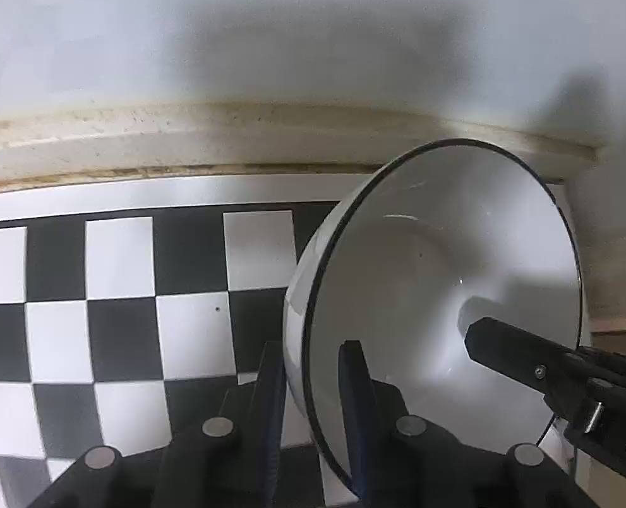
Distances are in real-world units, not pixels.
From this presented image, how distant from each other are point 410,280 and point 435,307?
0.066 ft

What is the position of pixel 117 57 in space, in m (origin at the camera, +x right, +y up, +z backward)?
(-0.099, 0.098, -0.159)

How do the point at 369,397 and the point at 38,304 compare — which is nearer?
the point at 369,397

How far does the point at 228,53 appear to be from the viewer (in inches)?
6.88

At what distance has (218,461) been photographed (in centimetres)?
6.8

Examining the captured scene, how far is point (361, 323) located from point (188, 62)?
156 mm

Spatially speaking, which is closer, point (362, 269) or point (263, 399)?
point (263, 399)

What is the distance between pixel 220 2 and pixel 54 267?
18.6 cm

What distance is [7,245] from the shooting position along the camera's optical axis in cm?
19.8

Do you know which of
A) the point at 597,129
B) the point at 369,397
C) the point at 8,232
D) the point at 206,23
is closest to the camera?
the point at 369,397

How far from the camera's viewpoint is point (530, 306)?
0.176m

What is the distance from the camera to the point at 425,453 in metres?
0.064

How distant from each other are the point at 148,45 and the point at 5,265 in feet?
0.558

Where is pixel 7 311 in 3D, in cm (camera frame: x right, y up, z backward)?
(-19.9, -4.0, -19.2)

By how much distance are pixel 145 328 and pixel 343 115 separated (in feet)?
0.597

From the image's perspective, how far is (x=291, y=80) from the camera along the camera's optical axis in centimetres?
20.3

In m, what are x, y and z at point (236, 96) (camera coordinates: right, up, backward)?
(-0.044, 0.091, -0.207)

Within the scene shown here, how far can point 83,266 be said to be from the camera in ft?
0.700

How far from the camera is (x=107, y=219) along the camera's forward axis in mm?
222

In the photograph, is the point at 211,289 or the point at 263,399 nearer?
the point at 263,399

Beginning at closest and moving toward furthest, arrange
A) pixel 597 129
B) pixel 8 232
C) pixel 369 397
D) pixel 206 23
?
pixel 369 397
pixel 206 23
pixel 8 232
pixel 597 129

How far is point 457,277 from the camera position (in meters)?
0.186
